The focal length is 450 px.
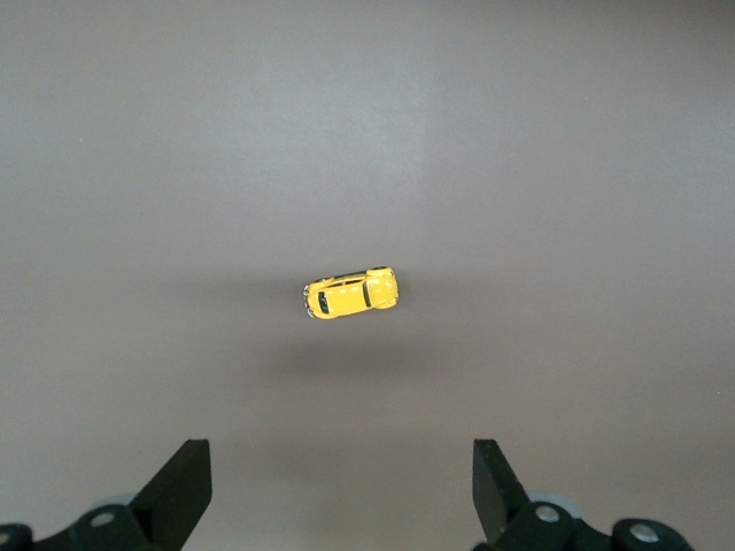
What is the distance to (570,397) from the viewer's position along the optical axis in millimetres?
572

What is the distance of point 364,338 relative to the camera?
1.788ft

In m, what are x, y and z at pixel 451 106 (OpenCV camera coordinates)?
(0.091, -0.196, 0.498)

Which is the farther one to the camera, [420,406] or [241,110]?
[420,406]

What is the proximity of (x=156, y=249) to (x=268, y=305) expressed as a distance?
0.14 metres

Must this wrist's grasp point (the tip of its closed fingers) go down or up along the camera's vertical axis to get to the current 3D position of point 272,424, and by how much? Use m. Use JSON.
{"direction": "down", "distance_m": 0.119}

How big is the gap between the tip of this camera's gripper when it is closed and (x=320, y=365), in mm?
390

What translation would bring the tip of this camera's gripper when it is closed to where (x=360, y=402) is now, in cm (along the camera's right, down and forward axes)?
(-0.4, 9.1, 39.5)

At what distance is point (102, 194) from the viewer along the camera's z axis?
0.50 meters

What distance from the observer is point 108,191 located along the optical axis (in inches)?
19.62

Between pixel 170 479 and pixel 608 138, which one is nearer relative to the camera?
pixel 170 479

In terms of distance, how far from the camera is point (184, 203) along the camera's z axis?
50.5 centimetres

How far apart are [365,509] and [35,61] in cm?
65.2

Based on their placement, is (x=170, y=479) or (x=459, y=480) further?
(x=459, y=480)

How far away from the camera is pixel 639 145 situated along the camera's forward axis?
51.6 centimetres

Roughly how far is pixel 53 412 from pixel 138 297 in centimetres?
18.5

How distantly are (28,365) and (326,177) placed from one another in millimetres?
425

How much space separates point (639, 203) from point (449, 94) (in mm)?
263

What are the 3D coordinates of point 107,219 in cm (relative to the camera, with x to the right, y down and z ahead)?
(-30.1, -6.9, 50.4)

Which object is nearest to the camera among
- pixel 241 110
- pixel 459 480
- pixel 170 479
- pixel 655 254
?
pixel 170 479

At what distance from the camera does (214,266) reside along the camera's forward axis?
1.707 feet

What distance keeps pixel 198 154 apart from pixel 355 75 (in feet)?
0.64

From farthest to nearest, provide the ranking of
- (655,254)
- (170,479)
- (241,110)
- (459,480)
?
(459,480), (655,254), (241,110), (170,479)

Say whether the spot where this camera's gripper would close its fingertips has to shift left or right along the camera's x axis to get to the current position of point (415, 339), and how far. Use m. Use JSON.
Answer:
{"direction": "right", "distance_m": 0.064}

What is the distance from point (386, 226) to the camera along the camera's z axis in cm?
52.1

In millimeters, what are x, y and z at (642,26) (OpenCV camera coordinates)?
(302, -283, 492)

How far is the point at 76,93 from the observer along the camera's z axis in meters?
0.48
